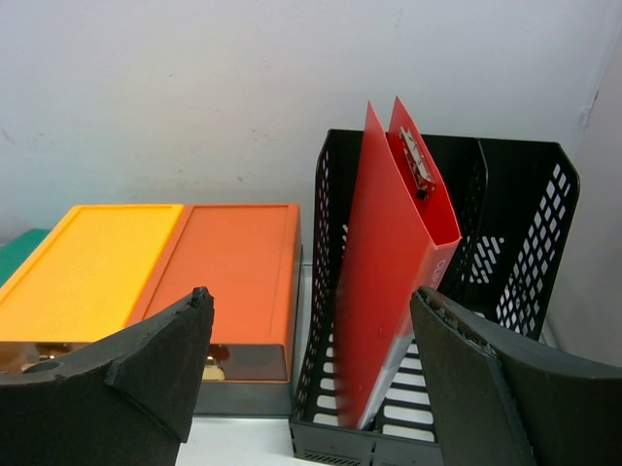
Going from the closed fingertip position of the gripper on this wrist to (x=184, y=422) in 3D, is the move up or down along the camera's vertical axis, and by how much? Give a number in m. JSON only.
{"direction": "down", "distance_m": 0.033}

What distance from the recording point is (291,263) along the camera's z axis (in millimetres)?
441

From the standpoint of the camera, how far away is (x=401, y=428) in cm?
43.7

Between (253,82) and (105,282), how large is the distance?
0.321m

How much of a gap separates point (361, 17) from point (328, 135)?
0.165m

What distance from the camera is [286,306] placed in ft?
1.283

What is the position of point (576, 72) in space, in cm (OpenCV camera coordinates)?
(32.7, -20.5, 47.4)

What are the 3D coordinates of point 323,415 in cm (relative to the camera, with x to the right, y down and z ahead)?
(0.9, 21.3, 45.1)

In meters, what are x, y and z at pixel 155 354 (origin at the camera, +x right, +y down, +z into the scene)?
(-0.040, 0.030, 0.094)

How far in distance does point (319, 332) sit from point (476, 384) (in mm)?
426

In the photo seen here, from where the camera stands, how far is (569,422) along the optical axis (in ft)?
0.188

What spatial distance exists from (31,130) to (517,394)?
0.763 meters

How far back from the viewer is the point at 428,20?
0.458 meters

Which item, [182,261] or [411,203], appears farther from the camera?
[182,261]

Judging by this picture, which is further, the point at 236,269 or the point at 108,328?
the point at 236,269

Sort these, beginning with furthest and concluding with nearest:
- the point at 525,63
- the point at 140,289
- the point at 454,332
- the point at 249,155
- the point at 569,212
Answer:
the point at 249,155 > the point at 525,63 > the point at 140,289 > the point at 569,212 > the point at 454,332

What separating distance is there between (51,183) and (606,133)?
0.856 m

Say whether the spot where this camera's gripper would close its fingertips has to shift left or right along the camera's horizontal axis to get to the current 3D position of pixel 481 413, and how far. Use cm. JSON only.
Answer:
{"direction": "right", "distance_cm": 4.0}

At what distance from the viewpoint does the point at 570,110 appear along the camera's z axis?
0.502 m

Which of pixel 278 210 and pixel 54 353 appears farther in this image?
pixel 278 210

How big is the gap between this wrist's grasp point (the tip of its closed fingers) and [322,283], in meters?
0.340

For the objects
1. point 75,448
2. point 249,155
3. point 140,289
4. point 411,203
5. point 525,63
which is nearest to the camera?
point 75,448

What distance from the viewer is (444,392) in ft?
0.367

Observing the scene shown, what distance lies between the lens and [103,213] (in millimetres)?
528

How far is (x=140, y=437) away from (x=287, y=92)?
1.661 ft

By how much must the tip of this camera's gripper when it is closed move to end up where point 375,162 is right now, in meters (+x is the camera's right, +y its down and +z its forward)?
(0.056, -0.089, 0.194)

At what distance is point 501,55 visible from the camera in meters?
0.472
